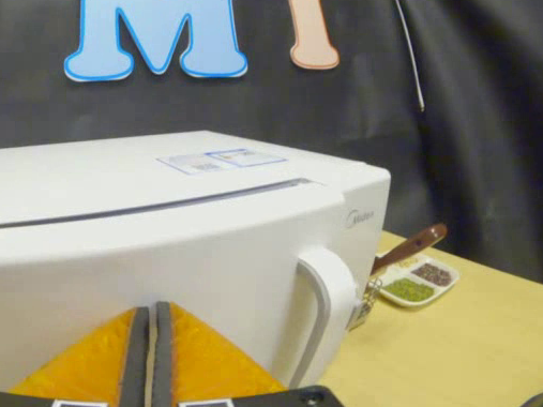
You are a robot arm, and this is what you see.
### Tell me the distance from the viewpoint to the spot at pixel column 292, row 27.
Approx. 27.8 in.

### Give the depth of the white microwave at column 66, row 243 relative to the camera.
Approx. 4.6 in.

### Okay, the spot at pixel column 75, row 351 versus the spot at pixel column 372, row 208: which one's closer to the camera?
The spot at pixel column 75, row 351.

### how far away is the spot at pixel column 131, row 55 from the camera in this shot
Approx. 18.8 in.

